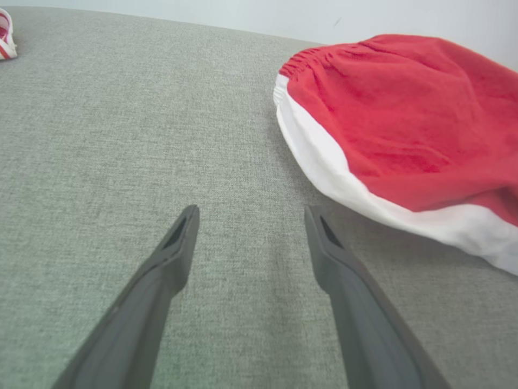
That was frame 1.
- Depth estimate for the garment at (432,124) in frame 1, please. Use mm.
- 146mm.
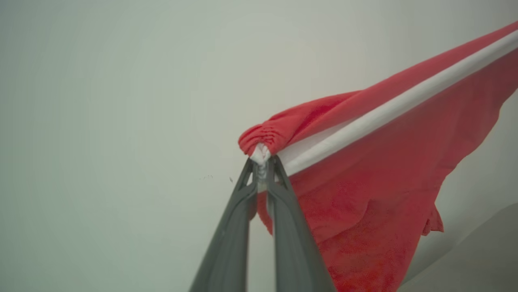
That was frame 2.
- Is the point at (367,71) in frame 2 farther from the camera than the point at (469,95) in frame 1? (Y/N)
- Y.
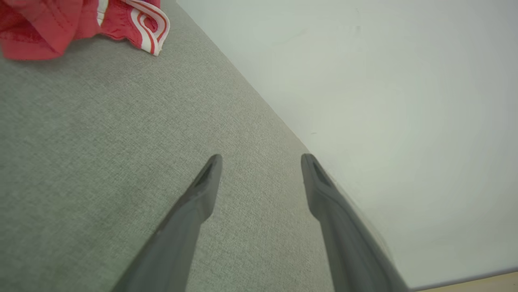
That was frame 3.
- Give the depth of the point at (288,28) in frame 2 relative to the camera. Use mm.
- 337mm.
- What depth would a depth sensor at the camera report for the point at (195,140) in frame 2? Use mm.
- 320mm.
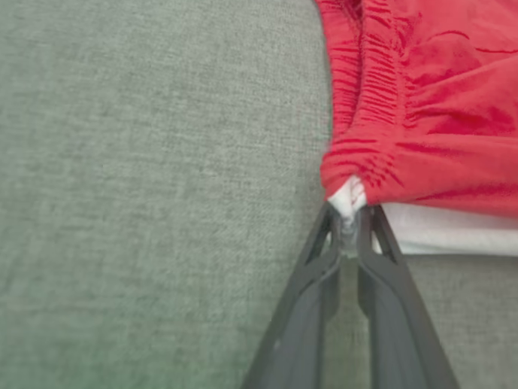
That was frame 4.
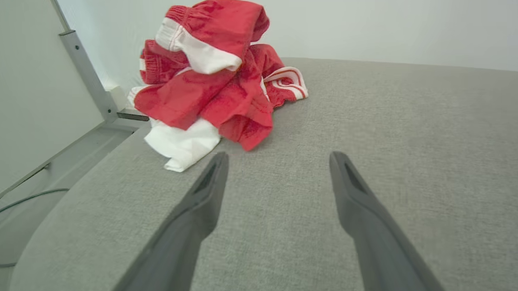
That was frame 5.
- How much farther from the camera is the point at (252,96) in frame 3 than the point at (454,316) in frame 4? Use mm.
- 277mm.
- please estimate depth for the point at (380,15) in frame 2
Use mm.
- 425mm.
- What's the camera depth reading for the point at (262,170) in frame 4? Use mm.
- 122mm.
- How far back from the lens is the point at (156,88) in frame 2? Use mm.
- 303mm.
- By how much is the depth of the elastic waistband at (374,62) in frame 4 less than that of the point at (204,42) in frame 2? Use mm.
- 164mm.
